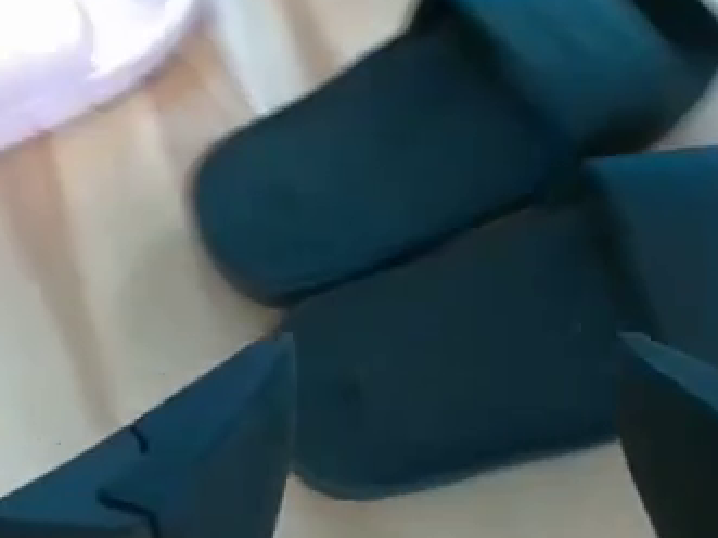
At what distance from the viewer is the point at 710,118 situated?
31.1 centimetres

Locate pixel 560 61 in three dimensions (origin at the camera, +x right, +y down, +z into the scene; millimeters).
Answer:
(78, -80, 265)

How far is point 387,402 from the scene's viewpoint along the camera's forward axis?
0.244 m

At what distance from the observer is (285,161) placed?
276 millimetres

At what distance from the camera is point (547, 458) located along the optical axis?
0.260 m

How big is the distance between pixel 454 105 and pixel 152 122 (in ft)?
0.438

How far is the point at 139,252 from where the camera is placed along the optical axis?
0.293 meters

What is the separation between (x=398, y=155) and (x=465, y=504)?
13.4 cm

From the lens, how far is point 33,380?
27.4 cm

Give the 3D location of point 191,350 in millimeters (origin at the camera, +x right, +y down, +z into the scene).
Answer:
(-64, 31, 277)

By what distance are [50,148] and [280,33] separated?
0.115 m

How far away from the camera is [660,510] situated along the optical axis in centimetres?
8.9

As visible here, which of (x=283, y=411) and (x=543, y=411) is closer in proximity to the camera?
(x=283, y=411)

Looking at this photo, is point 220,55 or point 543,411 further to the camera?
point 220,55

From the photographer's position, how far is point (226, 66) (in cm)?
32.6

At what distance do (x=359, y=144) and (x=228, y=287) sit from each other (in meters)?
0.077

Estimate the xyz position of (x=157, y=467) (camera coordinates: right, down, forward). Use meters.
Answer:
(-0.019, 0.019, 0.068)

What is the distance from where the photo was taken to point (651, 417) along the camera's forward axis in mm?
90

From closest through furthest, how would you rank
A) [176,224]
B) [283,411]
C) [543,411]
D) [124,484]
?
[124,484]
[283,411]
[543,411]
[176,224]

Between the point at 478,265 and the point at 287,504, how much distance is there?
110 mm

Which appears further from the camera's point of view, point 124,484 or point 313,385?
point 313,385

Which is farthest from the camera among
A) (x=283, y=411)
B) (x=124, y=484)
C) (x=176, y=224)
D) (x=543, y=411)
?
(x=176, y=224)

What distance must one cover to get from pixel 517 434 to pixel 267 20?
0.222 metres
